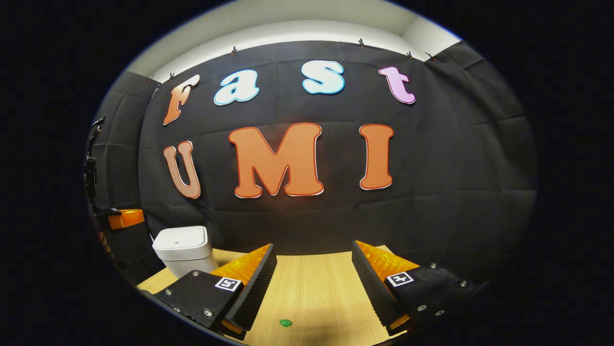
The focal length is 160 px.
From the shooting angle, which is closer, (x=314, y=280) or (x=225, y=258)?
(x=314, y=280)

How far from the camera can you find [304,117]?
0.590 meters

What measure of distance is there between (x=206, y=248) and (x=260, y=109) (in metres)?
0.615

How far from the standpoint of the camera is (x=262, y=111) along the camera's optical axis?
1.904 feet

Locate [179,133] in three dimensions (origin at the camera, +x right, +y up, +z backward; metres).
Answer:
(-0.596, 0.230, -0.511)

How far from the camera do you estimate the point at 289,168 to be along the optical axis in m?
0.611

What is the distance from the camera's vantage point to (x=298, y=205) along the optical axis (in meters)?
0.633

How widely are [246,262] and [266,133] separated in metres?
0.577

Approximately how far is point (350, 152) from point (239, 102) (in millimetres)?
546

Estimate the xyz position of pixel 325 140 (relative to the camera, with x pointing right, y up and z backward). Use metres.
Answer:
(0.074, 0.165, -0.602)

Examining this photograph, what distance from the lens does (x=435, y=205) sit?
604 millimetres

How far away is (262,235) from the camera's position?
64.8cm

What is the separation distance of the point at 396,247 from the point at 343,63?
1.120 m

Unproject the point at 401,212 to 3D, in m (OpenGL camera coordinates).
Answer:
(0.457, -0.195, -0.640)

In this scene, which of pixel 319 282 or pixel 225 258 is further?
pixel 225 258

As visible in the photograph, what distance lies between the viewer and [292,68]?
0.559m

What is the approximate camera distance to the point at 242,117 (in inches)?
22.76

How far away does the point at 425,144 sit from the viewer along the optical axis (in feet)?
1.986

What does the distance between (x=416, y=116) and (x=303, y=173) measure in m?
0.663

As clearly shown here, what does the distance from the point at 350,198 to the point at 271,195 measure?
33.2 centimetres

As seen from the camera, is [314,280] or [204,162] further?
[204,162]
